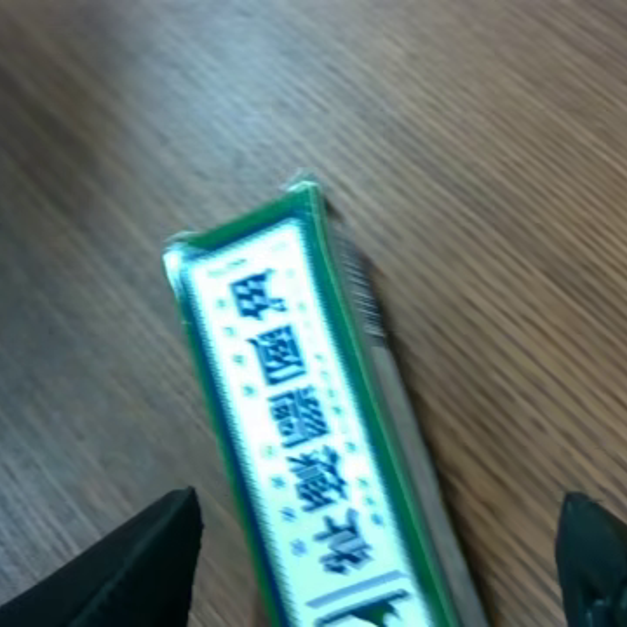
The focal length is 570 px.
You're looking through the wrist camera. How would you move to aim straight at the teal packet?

0.1 in to the left, 0.2 in down

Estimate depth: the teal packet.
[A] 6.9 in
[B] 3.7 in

B

